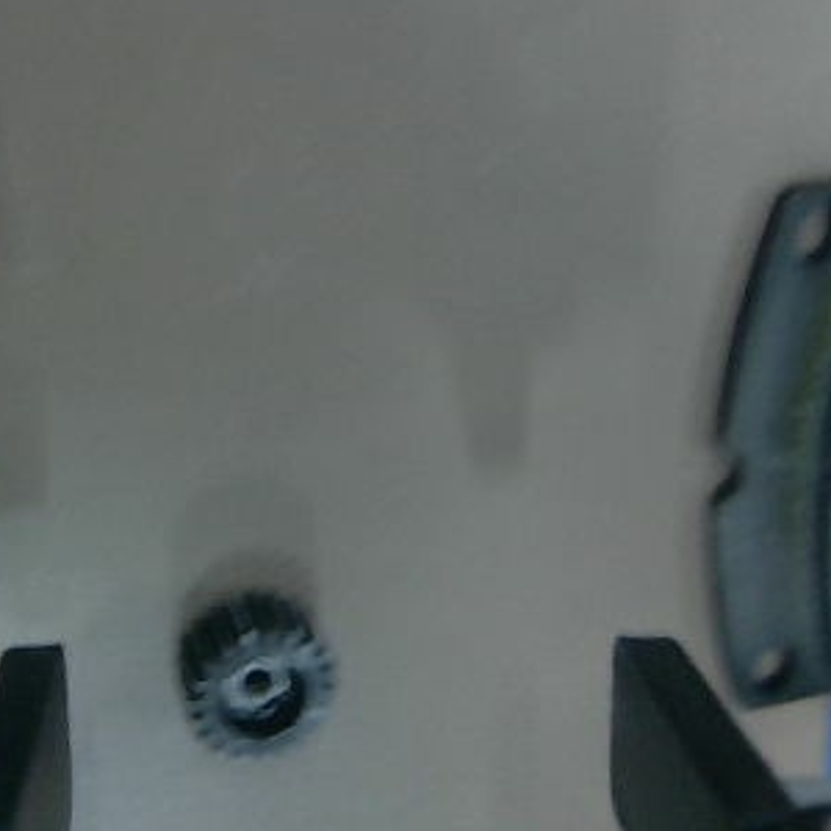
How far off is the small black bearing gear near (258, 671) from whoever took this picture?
201 millimetres
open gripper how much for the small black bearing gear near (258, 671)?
23 millimetres
